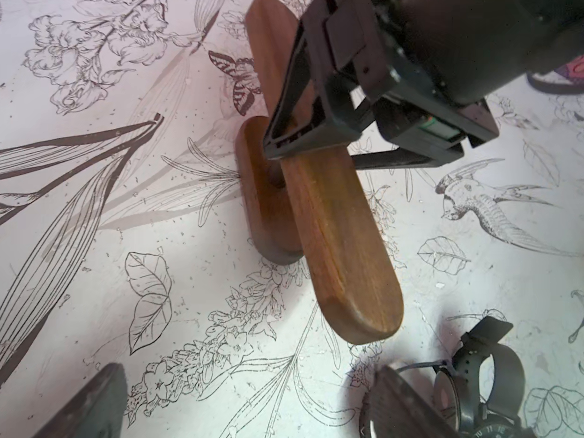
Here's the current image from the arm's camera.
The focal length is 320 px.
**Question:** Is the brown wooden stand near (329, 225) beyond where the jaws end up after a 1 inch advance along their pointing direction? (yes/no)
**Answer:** Yes.

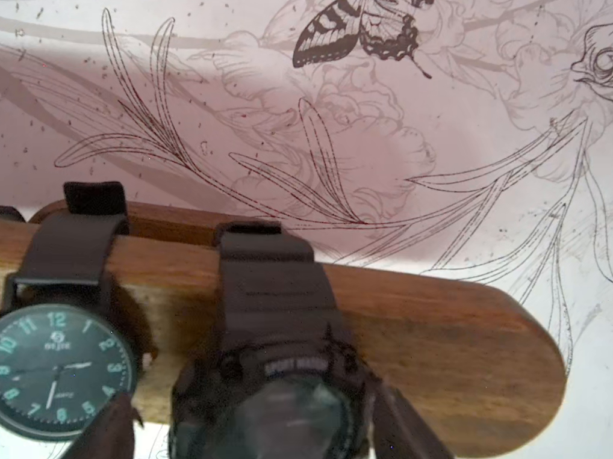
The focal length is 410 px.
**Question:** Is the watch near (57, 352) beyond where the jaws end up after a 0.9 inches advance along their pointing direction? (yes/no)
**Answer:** No.

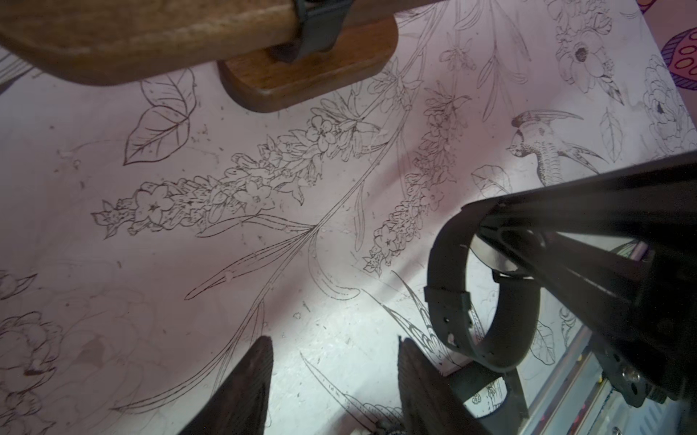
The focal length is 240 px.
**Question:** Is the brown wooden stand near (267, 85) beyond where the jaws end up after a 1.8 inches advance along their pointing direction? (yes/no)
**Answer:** Yes.

